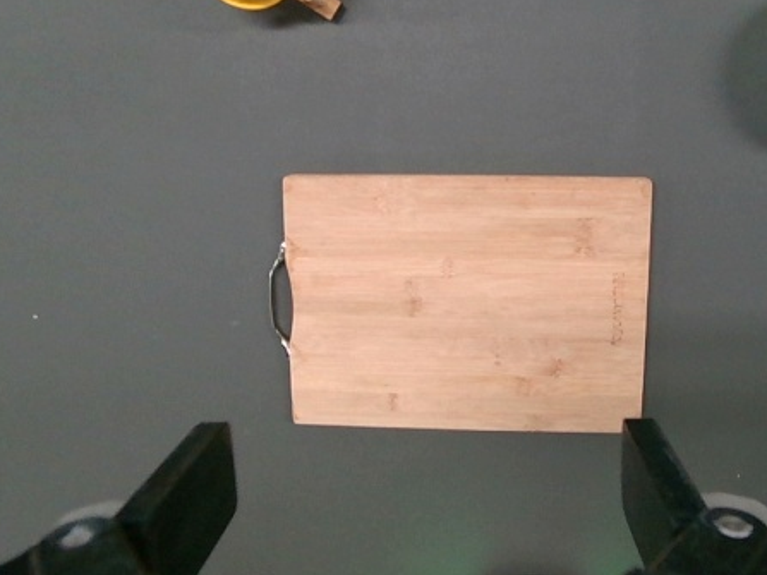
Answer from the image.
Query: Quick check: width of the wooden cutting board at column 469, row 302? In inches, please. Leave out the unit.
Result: 12.8
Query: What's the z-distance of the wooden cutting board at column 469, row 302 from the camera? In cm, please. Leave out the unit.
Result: 61.2
